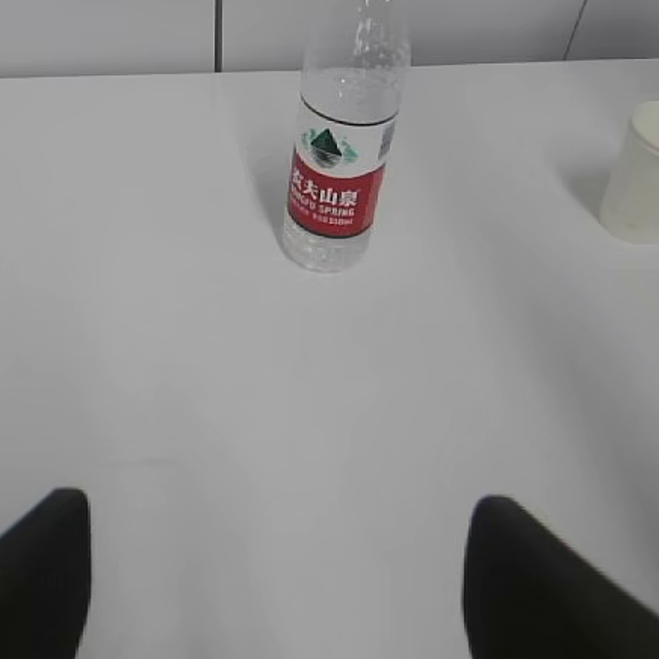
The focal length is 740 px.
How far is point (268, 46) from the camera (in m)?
0.725
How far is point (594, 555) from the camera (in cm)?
38.9
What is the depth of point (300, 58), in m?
0.742
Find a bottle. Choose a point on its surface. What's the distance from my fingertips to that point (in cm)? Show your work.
Where the fingertips would meet: pixel (285, 527), depth ≈ 12.0 cm
Bottle: pixel (357, 53), depth ≈ 42.1 cm
Forward = object depth - fingertip depth = 42.1 - 12.0 = 30.1 cm
Right of the fingertips ≈ 4.6 cm
Down from the fingertips ≈ -18.9 cm
Total distance = sqrt(forward^2 + right^2 + down^2) = sqrt(30.1^2 + 4.6^2 + (-18.9)^2) = 35.8 cm
